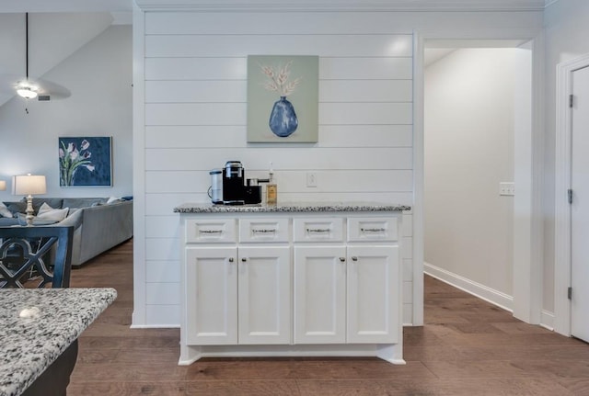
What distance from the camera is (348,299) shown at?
6.68 ft

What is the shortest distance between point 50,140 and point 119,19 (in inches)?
115

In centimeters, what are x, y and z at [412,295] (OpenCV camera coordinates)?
(91, 75, 261)

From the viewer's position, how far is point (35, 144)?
23.4ft

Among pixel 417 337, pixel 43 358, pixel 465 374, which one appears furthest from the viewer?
pixel 417 337

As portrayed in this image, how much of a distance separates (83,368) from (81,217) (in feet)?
9.79

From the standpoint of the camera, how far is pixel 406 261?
2609 millimetres

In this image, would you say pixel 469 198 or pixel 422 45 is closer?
pixel 422 45

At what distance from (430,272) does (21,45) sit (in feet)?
24.1

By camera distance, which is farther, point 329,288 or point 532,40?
point 532,40

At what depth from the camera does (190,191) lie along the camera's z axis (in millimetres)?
2572

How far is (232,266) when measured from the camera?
2023 mm

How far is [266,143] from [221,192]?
1.73ft

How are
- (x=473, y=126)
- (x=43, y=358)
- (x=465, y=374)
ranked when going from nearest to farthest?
(x=43, y=358) → (x=465, y=374) → (x=473, y=126)

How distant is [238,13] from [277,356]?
8.00ft

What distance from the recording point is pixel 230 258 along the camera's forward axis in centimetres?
203

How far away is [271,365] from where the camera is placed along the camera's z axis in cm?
205

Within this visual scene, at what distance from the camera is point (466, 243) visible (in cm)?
346

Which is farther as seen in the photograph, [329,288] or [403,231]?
[403,231]

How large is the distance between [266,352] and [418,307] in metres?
1.22

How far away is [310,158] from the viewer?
2604 mm

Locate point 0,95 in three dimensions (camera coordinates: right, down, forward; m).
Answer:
(-5.88, -2.06, 6.81)

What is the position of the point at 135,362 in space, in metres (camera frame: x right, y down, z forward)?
(-0.97, 1.01, 2.08)
